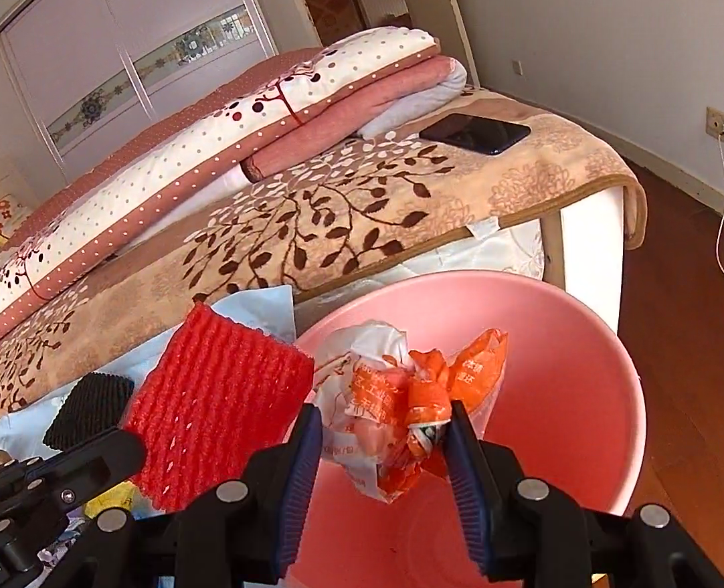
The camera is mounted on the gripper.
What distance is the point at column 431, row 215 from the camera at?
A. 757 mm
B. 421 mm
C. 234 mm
B.
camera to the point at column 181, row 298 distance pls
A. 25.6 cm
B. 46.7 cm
B.
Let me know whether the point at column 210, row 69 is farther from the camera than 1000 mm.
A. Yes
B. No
A.
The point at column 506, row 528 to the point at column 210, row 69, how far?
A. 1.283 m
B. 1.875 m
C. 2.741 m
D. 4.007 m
C.
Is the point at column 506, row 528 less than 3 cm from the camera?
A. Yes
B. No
B.
